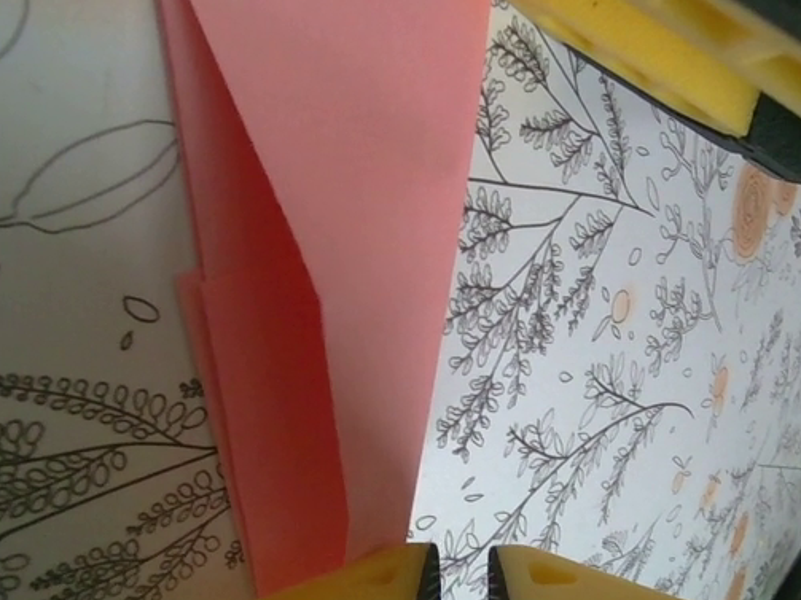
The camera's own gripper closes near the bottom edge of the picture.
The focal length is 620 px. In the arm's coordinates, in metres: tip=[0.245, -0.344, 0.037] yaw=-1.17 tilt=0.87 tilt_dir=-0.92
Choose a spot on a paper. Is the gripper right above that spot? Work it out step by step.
Paper: pixel (338, 249)
Where the gripper would land: (375, 526)
Error right in the picture ~ -0.004 m
Error up in the picture ~ 0.047 m
Picture right, in the arm's axes = (cos(yaw), sin(yaw)) = (cos(-1.17), sin(-1.17)) = (0.390, -0.921)
Picture up, in the arm's axes = (-sin(yaw), cos(yaw)) = (0.921, 0.390)
Move = error right * picture right + error up * picture up = -0.004 * (0.390, -0.921) + 0.047 * (0.921, 0.390) = (0.042, 0.022) m
Target = tip + move = (0.245, -0.344) + (0.042, 0.022) = (0.287, -0.322) m
Length of the move = sqrt(0.042**2 + 0.022**2) = 0.047 m
Lined up (within 0.02 m)? 0.047 >= 0.02, so no
